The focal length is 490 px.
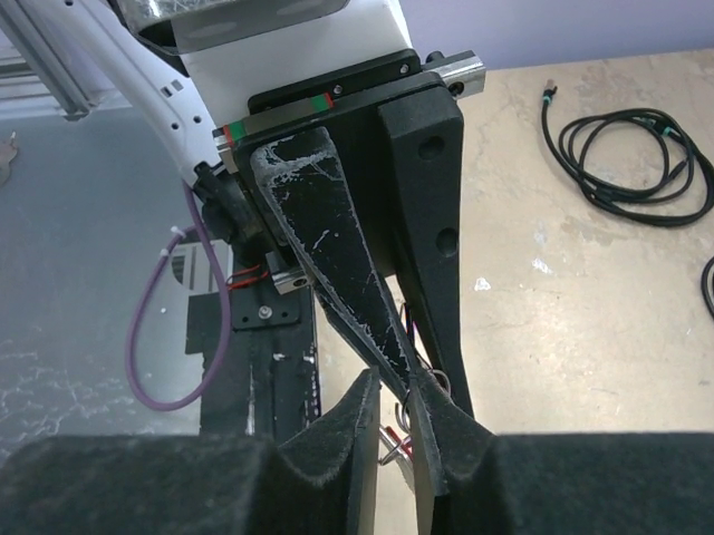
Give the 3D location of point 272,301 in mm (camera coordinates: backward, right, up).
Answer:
(-512, -86, -35)

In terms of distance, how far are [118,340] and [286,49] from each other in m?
0.466

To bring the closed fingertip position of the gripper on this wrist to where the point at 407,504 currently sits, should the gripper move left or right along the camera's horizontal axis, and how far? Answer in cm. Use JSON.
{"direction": "right", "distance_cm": 3.2}

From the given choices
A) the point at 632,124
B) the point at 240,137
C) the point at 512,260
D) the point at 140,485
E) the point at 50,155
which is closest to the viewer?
the point at 140,485

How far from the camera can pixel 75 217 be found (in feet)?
1.960

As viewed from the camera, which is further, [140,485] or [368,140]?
[368,140]

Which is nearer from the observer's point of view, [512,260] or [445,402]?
[445,402]

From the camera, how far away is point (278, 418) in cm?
45.8

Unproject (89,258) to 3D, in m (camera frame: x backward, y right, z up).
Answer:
(-0.567, -0.297, 0.010)

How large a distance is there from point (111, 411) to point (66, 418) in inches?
1.63

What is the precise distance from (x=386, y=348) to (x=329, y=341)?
347 mm

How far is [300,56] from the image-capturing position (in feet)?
0.414

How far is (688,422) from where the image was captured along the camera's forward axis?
41.8 centimetres

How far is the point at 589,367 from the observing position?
17.86 inches

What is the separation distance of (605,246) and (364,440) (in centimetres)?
51.1

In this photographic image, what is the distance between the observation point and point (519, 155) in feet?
1.950

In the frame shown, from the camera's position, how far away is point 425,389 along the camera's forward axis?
0.374 feet

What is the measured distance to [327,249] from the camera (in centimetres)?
14.0

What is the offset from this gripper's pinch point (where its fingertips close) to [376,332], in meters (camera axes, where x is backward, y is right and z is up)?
(-0.005, -0.006, 0.008)

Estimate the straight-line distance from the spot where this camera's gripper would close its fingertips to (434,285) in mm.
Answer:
27

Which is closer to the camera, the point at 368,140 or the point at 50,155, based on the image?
the point at 368,140

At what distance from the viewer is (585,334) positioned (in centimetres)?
47.0

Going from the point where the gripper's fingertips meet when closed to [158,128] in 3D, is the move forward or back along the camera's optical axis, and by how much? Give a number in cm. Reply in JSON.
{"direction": "forward", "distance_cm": 26.3}

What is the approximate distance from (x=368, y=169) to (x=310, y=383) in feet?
1.187

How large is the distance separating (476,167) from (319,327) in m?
0.277

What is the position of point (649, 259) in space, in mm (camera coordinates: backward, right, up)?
(-505, 323, 9)

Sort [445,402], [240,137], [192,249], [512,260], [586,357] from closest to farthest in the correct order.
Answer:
1. [445,402]
2. [240,137]
3. [586,357]
4. [512,260]
5. [192,249]
